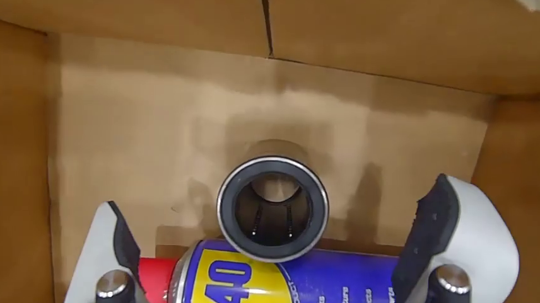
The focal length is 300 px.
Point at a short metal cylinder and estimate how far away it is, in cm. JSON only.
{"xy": [271, 217], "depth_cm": 18.0}
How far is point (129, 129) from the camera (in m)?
0.20
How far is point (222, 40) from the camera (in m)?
0.15
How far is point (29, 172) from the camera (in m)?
0.18
